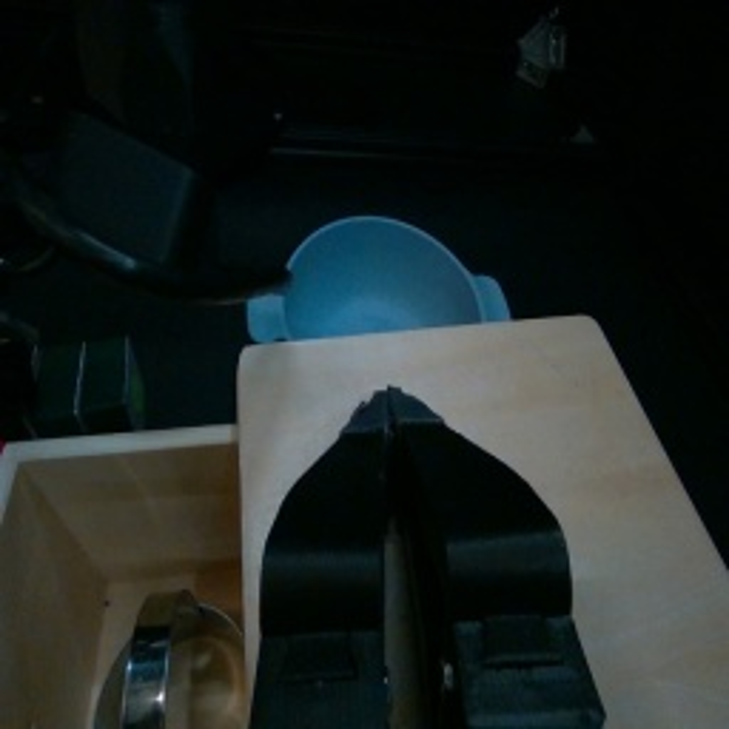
the point at (531,653) depth (from camera) = 6.9cm
distance camera to the point at (311,570) = 7.2cm
distant one of the point at (519,559), the point at (340,479) = the point at (340,479)
distance from camera to the point at (516,682) = 6.6cm
